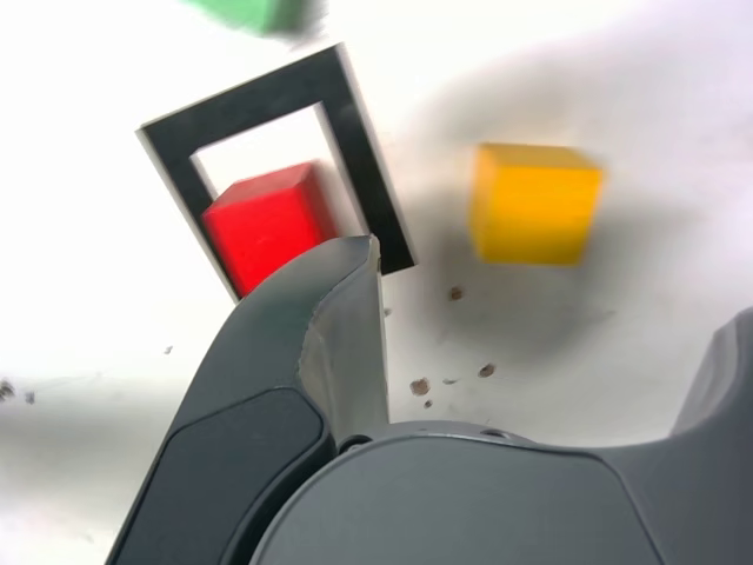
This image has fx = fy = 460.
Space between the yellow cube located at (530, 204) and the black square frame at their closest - 3.1 cm
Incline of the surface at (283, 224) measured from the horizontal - 1°
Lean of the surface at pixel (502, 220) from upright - 86°
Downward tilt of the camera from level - 62°
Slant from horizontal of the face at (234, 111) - 0°
